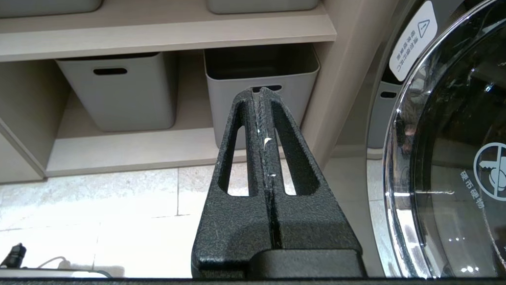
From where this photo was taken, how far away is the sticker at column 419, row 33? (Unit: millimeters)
Its depth is about 342 mm.
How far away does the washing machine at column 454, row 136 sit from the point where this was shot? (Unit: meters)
Depth: 0.374 m.
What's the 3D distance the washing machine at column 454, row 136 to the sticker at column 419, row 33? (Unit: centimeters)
It comes to 13.4 cm.
